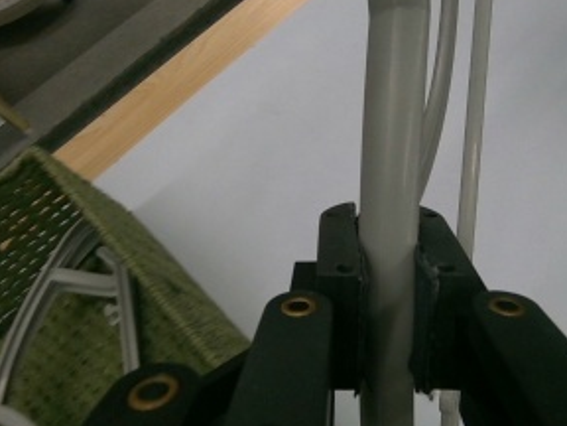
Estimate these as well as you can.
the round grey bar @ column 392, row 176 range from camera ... 8.3cm.
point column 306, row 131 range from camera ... 43.0cm.
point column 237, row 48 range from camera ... 53.2cm.
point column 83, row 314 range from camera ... 39.3cm.
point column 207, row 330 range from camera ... 27.6cm.
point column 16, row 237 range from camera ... 37.3cm.
